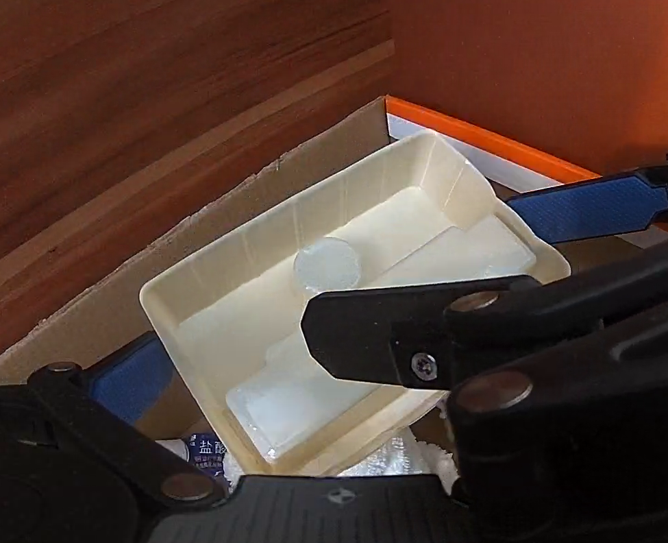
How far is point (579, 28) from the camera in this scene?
0.851 ft

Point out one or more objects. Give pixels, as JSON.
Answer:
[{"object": "printed packet", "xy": [207, 452]}, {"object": "box", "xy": [518, 154]}]

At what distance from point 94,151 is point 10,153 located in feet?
0.16

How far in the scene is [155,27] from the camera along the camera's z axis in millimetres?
238

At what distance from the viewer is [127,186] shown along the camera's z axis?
265 mm

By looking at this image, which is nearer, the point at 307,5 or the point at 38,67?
the point at 38,67

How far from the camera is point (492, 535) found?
51 mm

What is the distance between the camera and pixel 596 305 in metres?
0.07

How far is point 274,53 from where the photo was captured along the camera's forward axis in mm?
298

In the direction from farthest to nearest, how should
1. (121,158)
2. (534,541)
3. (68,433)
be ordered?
(121,158), (68,433), (534,541)

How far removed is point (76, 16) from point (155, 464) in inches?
9.06

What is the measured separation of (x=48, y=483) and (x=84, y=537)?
0.041ft

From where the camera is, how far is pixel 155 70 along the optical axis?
0.814ft

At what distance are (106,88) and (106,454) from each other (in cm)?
22.3

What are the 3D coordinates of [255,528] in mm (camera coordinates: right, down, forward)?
(-9, 31, 55)

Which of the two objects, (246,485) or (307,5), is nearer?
(246,485)

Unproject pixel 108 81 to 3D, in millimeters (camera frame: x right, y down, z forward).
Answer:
(-119, -97, 233)

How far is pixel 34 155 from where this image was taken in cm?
22.1
